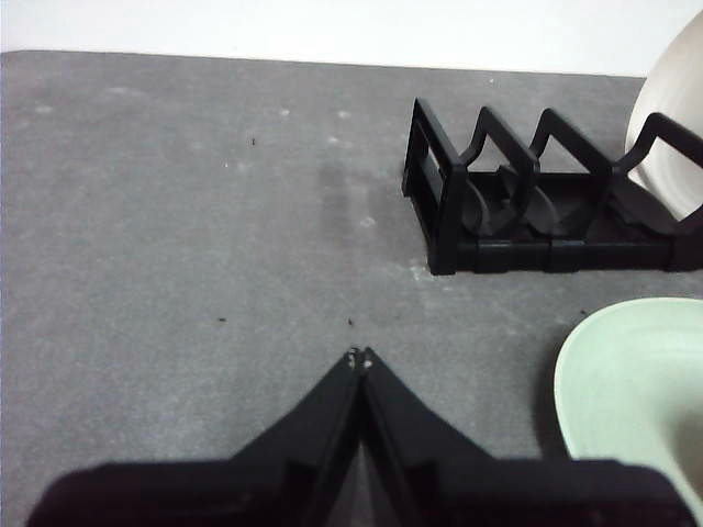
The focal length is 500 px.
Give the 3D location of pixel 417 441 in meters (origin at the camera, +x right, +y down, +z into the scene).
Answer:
(0.010, 0.030, 0.083)

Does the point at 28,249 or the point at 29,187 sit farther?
the point at 29,187

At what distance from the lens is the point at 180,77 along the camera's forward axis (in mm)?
610

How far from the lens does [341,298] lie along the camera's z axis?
0.309 m

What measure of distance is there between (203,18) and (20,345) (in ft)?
1.789

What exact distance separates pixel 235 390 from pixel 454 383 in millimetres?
112

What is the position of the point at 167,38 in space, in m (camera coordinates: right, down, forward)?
(-0.258, -0.302, 0.673)

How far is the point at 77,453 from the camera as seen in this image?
216 millimetres

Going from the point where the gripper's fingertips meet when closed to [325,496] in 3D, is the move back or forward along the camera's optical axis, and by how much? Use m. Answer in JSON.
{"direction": "back", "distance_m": 0.052}

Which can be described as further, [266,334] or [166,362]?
[266,334]

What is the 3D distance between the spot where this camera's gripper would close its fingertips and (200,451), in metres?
0.126

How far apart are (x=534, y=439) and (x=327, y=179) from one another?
0.272m

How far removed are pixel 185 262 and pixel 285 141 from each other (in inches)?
8.08

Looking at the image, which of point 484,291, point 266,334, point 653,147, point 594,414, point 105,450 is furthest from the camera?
point 653,147

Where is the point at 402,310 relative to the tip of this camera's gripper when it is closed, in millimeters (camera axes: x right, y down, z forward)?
(26, 1, 171)

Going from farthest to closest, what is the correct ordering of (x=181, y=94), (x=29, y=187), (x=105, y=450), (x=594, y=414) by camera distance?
(x=181, y=94), (x=29, y=187), (x=594, y=414), (x=105, y=450)

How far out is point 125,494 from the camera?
0.173 ft

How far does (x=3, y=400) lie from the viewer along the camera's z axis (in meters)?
0.235

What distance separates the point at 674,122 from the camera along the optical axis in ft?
1.250

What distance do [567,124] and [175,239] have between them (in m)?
0.291

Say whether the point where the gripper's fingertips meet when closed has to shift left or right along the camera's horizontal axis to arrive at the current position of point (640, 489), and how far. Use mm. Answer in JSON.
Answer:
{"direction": "right", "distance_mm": 30}

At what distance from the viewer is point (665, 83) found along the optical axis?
423 mm

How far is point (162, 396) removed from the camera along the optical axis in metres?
0.242

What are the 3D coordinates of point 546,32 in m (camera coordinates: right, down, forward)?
(0.269, -0.334, 0.722)

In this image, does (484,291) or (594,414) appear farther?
(484,291)

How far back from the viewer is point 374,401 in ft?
0.325
